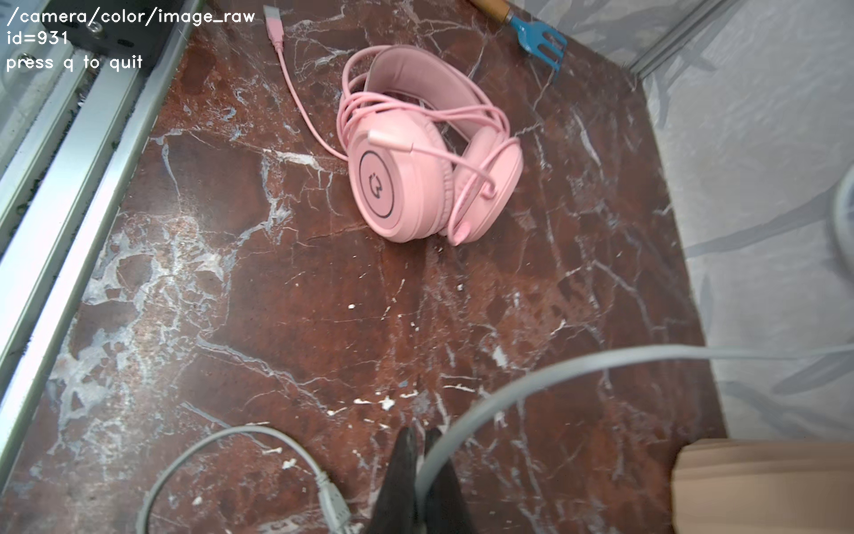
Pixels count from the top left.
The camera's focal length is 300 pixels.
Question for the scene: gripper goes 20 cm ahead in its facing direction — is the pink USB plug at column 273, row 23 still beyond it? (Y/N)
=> Y
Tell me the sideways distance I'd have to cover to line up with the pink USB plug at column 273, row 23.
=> 14 cm left
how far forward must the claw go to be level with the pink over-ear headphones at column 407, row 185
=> 16 cm
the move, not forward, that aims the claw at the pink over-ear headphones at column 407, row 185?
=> 0 cm left / 4 cm up
